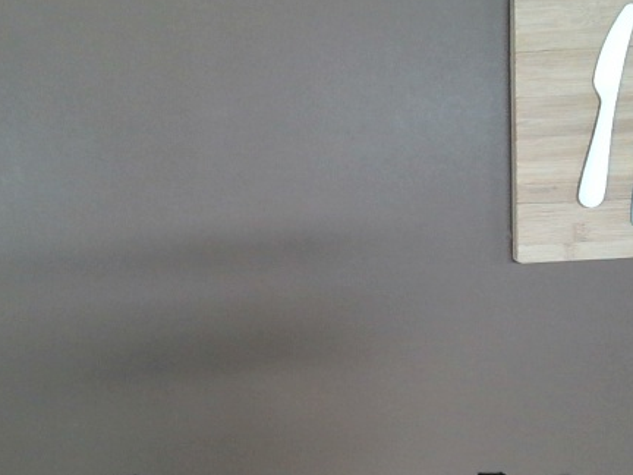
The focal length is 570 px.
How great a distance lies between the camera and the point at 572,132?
1.628ft

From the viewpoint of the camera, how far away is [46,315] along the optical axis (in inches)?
22.38

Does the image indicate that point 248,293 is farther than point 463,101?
Yes

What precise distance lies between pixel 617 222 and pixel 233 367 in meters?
0.387

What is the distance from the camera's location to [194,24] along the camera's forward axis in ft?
1.727

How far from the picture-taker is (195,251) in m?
0.549

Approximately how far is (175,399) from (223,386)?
52 millimetres

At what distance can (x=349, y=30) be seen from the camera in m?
0.516

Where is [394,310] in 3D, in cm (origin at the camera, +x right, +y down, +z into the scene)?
(7.6, 7.0, 54.0)

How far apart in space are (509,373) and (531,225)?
0.147m

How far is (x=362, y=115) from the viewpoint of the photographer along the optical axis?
1.717 ft

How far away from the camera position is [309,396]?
1.824ft

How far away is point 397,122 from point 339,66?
0.072 metres

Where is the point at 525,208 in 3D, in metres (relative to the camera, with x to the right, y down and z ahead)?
(0.190, -0.026, 0.508)

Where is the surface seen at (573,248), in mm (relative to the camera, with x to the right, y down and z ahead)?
(236, 10, 508)

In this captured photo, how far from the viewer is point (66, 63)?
539 millimetres

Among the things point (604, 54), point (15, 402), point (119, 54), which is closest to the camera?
point (604, 54)

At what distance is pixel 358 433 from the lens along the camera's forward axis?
0.556m

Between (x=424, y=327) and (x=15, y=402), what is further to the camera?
(x=15, y=402)

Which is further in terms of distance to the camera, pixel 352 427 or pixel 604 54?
pixel 352 427

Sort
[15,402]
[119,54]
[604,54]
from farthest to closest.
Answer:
[15,402] → [119,54] → [604,54]

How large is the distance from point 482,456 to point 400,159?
1.005 feet
